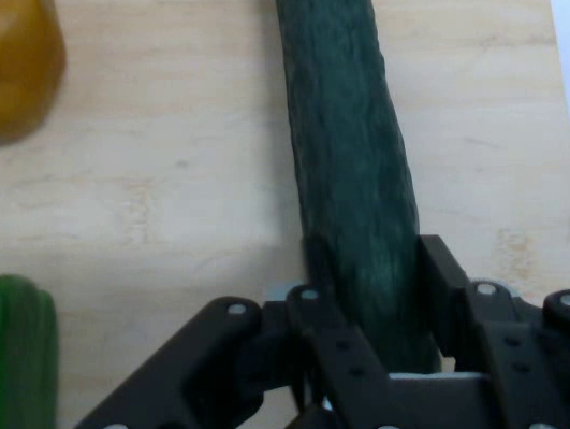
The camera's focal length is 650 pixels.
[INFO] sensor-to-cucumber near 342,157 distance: 19.2 cm
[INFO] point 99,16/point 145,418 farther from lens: point 99,16
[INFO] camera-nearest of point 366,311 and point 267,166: point 366,311
